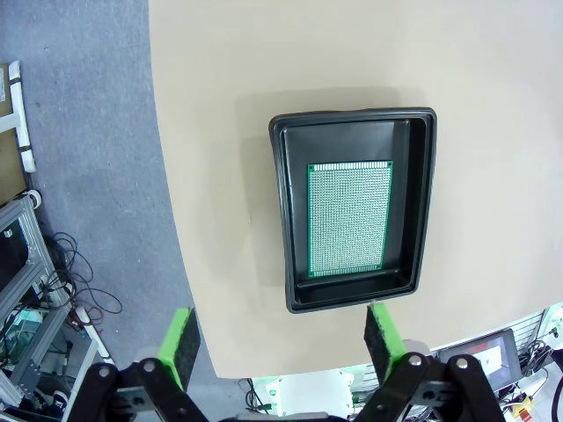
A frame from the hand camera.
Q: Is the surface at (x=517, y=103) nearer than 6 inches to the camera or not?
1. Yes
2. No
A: 2.
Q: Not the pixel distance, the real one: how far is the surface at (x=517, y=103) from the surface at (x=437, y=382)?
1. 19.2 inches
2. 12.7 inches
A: 2.
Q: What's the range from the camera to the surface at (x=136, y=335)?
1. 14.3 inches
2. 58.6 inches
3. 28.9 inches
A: 2.
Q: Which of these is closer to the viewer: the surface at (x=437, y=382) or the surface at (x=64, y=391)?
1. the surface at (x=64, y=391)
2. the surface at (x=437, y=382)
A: 2.
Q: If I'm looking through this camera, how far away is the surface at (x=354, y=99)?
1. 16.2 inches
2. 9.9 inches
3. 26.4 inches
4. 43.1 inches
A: 2.
